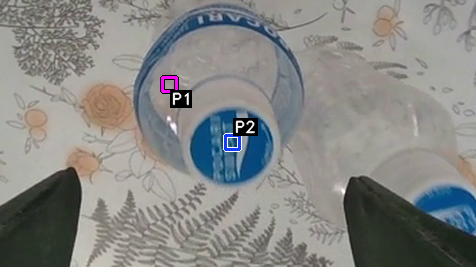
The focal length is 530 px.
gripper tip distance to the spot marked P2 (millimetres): 14
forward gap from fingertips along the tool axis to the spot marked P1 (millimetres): 45
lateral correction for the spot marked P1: left
